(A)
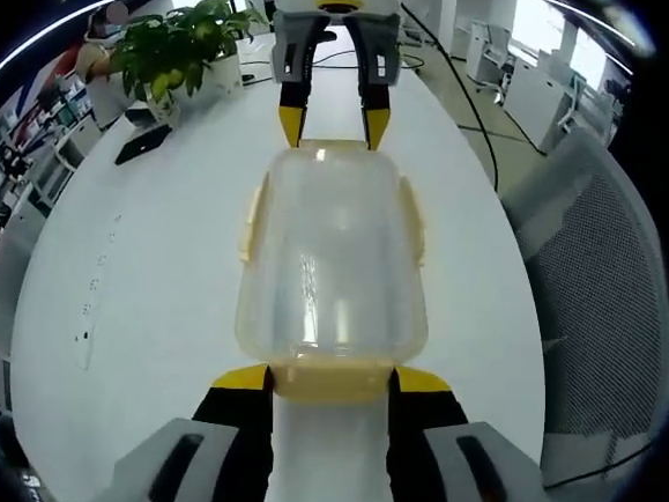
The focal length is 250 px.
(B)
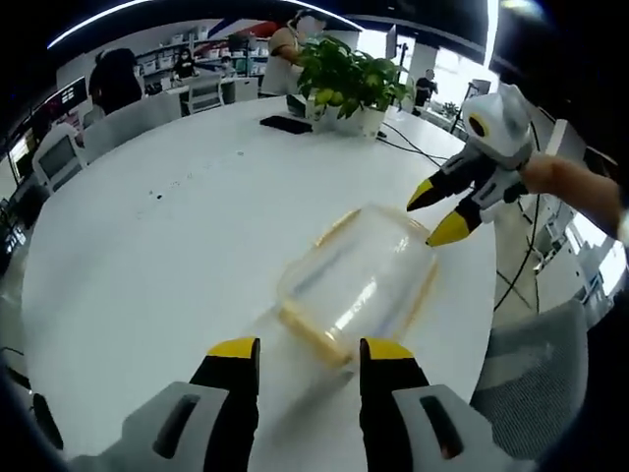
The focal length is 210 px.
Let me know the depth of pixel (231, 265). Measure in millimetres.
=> 240 mm
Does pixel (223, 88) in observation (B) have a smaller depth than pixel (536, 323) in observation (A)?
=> Nope
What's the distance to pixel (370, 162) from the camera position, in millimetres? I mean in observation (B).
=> 476 mm
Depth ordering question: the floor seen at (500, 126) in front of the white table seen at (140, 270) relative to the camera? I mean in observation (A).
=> Nope
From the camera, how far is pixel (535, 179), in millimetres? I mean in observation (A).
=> 223 mm
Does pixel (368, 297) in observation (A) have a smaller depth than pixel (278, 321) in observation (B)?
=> Yep
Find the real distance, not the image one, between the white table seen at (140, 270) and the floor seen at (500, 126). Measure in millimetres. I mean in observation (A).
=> 2847 mm
